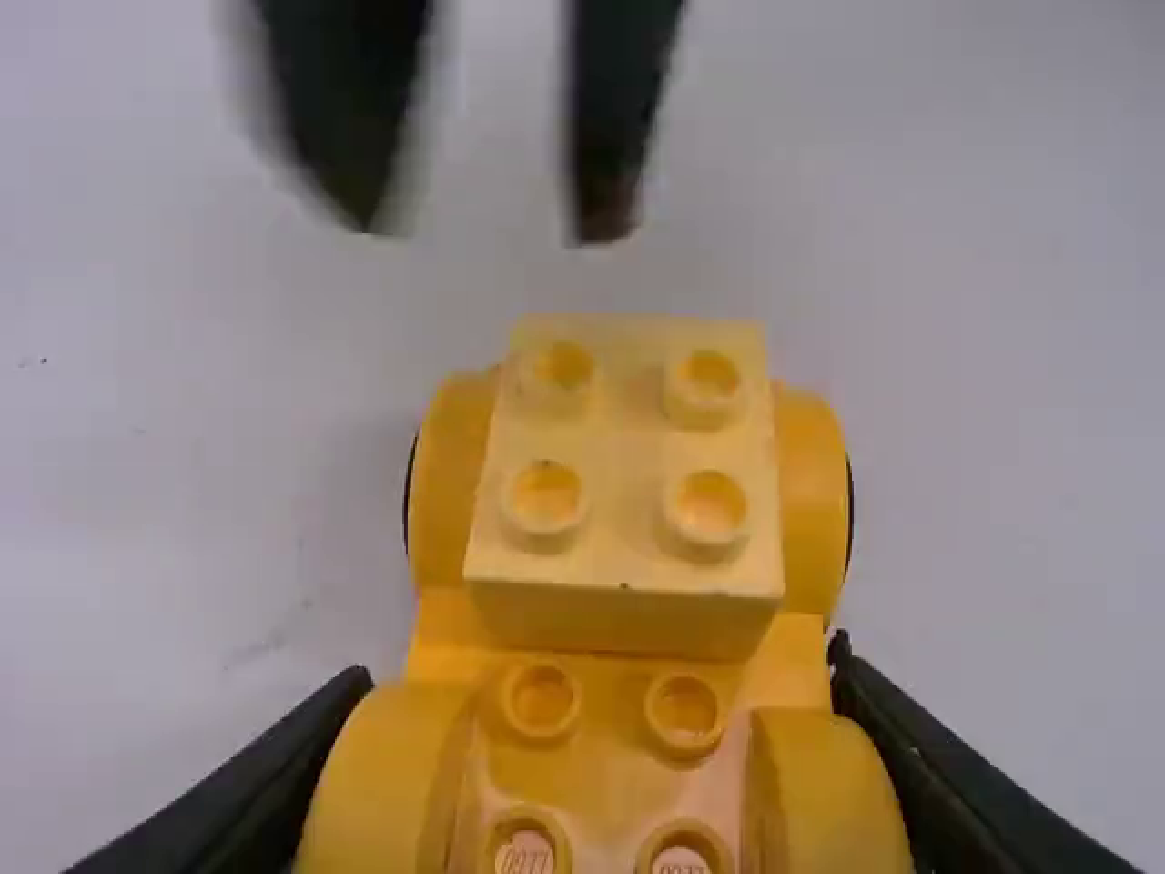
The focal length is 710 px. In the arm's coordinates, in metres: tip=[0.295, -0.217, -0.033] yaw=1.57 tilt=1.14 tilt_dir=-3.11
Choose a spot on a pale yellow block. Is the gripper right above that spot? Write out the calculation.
Pale yellow block: at (627, 439)
Spot straight below the gripper: (601, 702)
Error right in the image ≈ 0.005 m
Error up in the image ≈ 0.017 m
Image right, in the arm's axes = (cos(yaw), sin(yaw)) = (cos(1.57), sin(1.57)) = (0.001, 1.000)
Image up, in the arm's axes = (-sin(yaw), cos(yaw)) = (-1.000, 0.001)
Move = error right · image right + error up · image up = 0.005 · (0.001, 1.000) + 0.017 · (-1.000, 0.001) = (-0.017, 0.005) m
New position = tip + move = (0.295, -0.217) + (-0.017, 0.005) = (0.278, -0.212) m
Distance to move = √((-0.017)² + 0.005²) = 0.018 m
Lined up (within 0.02 m)? 0.018 < 0.02, so yes
